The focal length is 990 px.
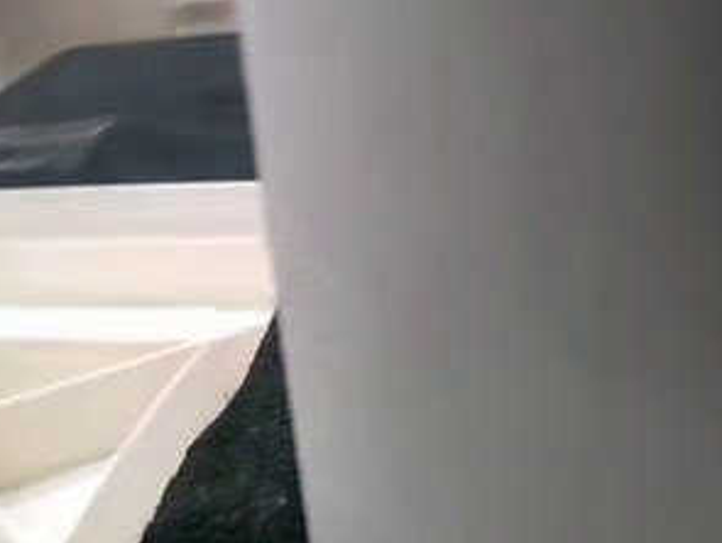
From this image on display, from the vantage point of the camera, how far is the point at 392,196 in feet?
0.169

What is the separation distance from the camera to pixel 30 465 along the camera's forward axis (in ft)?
1.075

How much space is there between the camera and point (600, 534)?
5.5 centimetres

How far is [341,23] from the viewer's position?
4.9cm

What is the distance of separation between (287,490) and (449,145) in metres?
0.034

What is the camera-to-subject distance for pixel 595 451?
5.2 centimetres

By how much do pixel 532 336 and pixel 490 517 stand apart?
0.043 ft

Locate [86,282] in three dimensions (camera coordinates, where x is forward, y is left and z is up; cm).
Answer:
(41.1, 10.7, -0.3)

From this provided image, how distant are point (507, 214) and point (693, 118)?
0.034ft

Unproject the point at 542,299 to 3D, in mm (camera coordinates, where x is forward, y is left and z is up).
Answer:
(49, -9, -1)

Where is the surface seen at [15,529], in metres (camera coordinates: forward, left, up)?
(0.307, 0.097, -0.073)

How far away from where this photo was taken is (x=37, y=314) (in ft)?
1.344

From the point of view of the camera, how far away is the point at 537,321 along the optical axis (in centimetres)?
5.0

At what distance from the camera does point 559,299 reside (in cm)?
4.9

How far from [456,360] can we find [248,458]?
0.088ft

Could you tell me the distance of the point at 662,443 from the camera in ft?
0.165
